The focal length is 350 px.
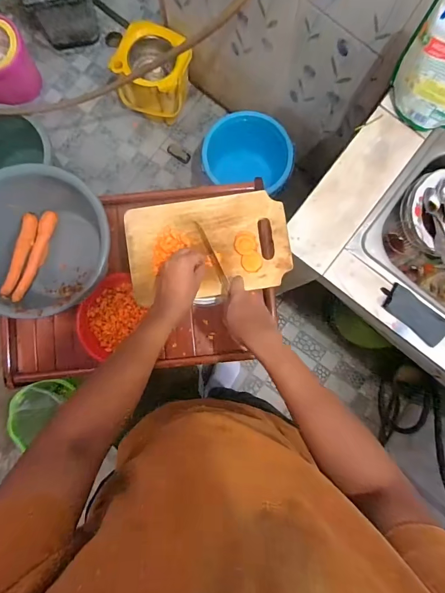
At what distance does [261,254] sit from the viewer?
64.1 centimetres

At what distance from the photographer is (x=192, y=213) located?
638 mm

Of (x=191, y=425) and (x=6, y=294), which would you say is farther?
(x=6, y=294)

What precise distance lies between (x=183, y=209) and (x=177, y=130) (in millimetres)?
990

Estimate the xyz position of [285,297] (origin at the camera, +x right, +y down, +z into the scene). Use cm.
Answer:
(26.2, 0.3, 144.8)

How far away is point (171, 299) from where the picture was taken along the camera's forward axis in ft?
1.769

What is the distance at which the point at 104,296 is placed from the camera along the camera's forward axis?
79.6cm

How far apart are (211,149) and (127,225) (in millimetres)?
702

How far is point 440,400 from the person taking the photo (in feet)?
3.634

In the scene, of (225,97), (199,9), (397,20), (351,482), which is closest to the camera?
(351,482)

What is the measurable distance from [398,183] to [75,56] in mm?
1472

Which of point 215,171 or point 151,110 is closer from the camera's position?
point 215,171

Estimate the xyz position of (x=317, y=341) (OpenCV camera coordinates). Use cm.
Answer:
(39.7, 19.0, 145.4)

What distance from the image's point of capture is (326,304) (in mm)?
1465

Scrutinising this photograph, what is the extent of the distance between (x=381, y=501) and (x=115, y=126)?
61.60 inches

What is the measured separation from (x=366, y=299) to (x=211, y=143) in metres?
0.776

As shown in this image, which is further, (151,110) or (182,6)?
(151,110)

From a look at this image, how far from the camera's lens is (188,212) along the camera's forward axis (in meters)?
0.638

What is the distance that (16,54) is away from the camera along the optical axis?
133.6 centimetres

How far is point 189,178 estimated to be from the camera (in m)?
1.474

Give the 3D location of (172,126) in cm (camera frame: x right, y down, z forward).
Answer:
(-20.8, -71.5, 146.4)

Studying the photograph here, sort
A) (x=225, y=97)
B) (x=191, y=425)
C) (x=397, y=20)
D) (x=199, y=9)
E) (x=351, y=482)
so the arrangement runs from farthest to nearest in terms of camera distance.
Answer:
(x=225, y=97) → (x=199, y=9) → (x=397, y=20) → (x=191, y=425) → (x=351, y=482)

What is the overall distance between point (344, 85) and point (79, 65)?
1175 millimetres
